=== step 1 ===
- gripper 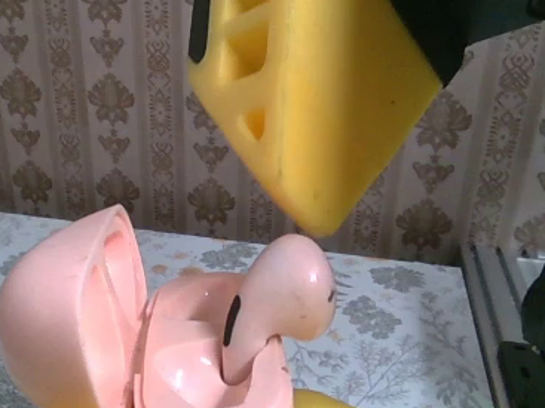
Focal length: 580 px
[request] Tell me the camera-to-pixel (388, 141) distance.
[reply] 0.110 m
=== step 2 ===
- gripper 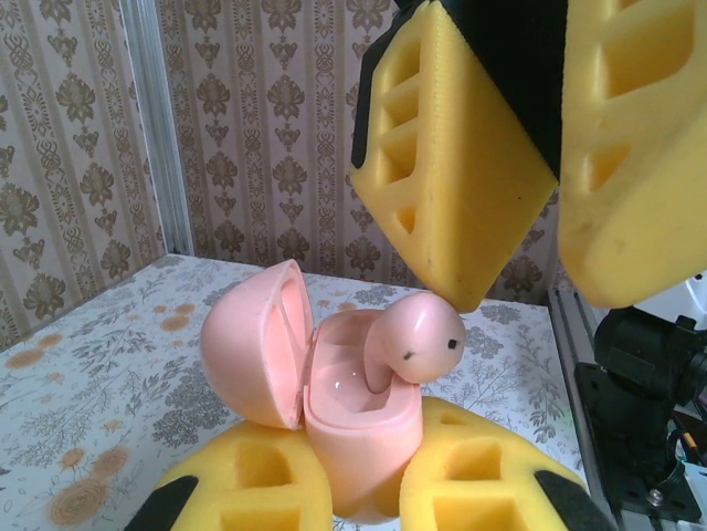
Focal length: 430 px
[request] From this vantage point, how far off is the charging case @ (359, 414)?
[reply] 0.067 m
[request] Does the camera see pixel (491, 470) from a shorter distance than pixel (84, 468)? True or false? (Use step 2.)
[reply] true
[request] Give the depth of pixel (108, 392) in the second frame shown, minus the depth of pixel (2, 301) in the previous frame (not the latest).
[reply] 0.425 m
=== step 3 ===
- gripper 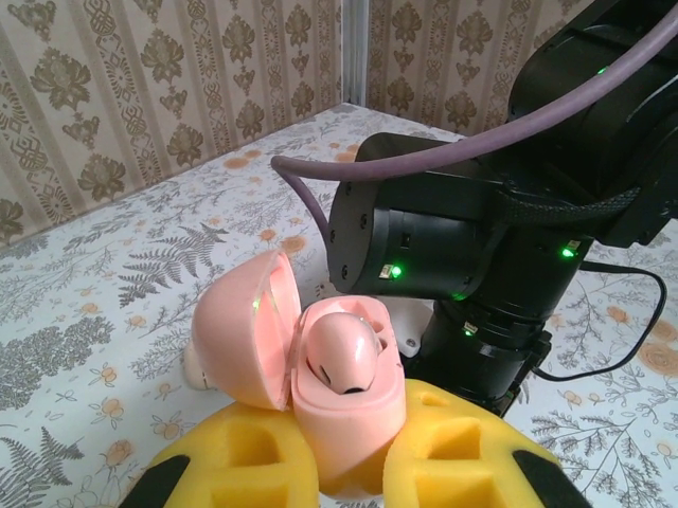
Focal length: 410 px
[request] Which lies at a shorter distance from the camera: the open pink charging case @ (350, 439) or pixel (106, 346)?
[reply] the open pink charging case @ (350, 439)
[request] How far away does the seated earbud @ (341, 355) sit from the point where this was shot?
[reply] 0.068 m
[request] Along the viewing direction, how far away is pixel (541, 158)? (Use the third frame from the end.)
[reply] 0.710 m
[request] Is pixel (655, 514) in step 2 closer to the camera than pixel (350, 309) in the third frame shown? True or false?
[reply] false
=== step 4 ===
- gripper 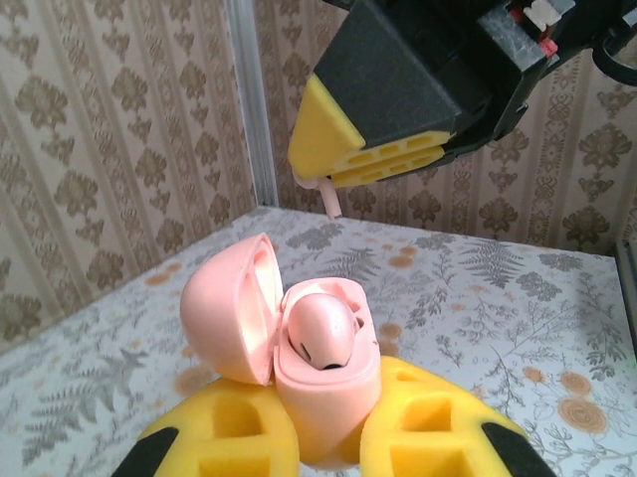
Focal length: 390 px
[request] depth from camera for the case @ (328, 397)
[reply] 0.063 m
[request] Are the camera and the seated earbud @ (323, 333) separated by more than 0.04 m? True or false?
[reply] true
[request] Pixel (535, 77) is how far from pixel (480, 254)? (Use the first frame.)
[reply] 0.215 m
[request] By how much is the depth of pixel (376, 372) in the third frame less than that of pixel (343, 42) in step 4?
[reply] 0.067 m
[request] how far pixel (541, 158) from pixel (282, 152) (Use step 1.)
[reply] 0.697 m
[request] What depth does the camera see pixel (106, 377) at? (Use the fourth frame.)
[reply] 0.457 m
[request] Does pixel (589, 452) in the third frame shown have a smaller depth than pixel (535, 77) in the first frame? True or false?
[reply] true
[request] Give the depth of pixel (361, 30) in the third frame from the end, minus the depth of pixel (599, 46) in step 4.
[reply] 0.508 m
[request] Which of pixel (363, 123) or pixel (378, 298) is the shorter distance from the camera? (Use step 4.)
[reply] pixel (363, 123)
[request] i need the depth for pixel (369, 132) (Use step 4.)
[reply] 0.136 m
